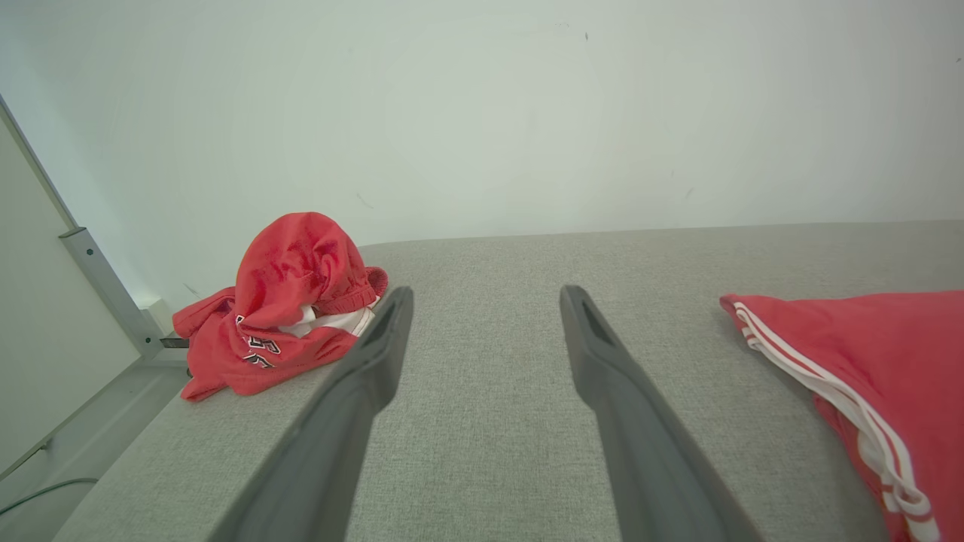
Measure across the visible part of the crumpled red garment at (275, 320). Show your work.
Actual size ≈ 20.0 cm
Endpoints: (190, 401), (355, 245)
Size in the image = √((355 - 190)² + (401 - 245)²) = 227 px
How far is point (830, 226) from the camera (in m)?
0.458
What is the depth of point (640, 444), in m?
0.072
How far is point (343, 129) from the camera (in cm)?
63.4
